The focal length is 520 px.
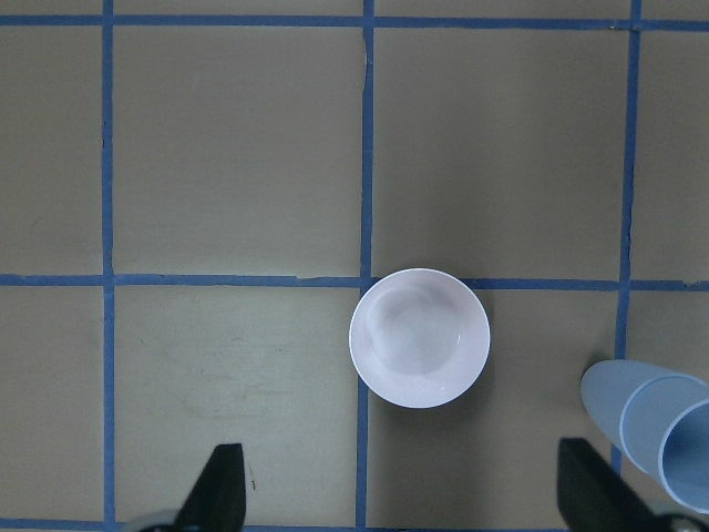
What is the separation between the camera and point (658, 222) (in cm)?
47.6

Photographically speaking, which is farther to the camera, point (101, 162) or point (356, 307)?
point (101, 162)

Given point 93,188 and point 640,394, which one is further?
point 93,188

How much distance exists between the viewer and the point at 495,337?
19.06 inches

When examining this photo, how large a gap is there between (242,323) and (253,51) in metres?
0.248

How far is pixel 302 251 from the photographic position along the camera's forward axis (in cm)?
48.1

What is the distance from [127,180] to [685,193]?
1.679 ft

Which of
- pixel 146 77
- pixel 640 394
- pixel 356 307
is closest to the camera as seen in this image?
pixel 640 394

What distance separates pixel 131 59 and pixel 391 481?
459 mm

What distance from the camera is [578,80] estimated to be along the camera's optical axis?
46.8cm

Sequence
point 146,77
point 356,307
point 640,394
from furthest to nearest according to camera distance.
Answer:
point 146,77, point 356,307, point 640,394

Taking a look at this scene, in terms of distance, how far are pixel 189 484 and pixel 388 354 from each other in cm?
22.8

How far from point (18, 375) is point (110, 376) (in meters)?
0.088

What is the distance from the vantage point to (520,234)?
478mm

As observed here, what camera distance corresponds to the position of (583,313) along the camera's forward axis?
1.580 feet

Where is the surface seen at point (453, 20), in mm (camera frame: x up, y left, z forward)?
(220, -81, 464)

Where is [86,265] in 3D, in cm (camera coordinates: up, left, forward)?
(0.0, 25.8, 48.3)

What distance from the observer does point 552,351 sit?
48.4 cm

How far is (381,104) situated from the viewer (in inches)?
18.52

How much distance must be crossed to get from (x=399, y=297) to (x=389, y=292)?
11 mm

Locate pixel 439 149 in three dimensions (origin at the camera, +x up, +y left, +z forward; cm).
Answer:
(10.6, -6.9, 47.3)

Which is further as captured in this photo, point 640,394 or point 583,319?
point 583,319

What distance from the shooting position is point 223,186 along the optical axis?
47.7 cm
